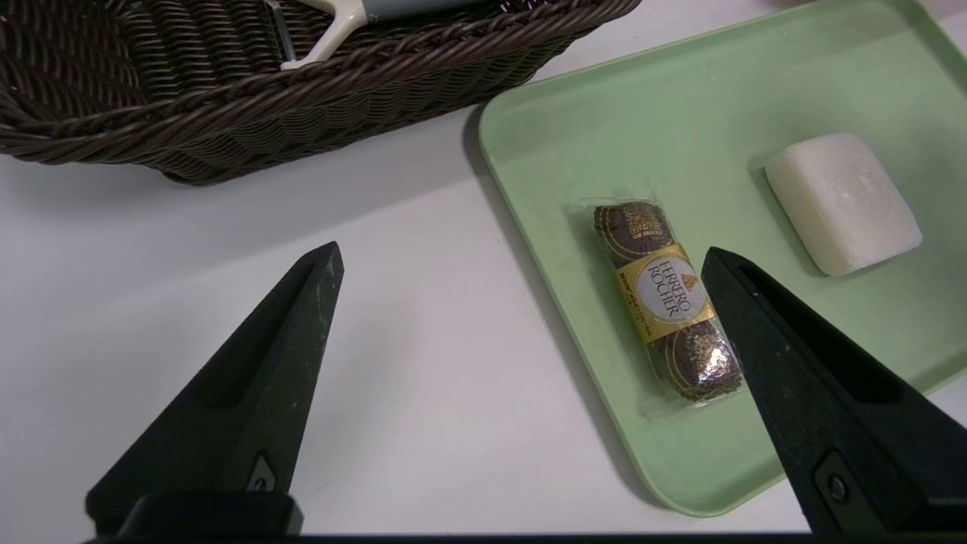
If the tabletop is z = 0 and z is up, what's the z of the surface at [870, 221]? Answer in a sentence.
Its height is 30 mm.
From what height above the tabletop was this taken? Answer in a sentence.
It's 265 mm up.
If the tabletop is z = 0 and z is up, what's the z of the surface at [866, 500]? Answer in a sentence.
Its height is 195 mm.
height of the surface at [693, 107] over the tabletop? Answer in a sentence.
It's 0 mm up.
